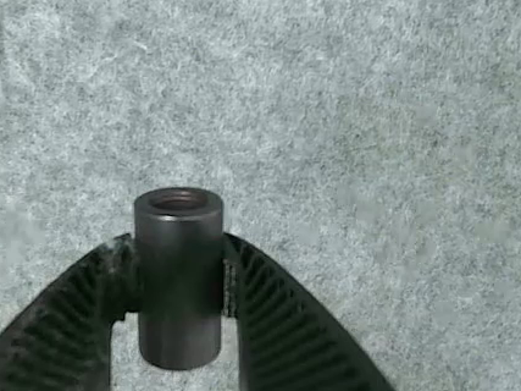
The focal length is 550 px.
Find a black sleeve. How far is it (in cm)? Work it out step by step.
Location: (178, 276)
Edges: (179, 187), (179, 369)
Apparent size = 369 - 187 = 182 px
True size ≈ 4.4 cm
Distance from the camera = focal length × true size / apparent size = 550 × 4.4 / 182 = 13.3 cm
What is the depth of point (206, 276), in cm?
12.7
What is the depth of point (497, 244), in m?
0.236
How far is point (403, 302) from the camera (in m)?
0.234
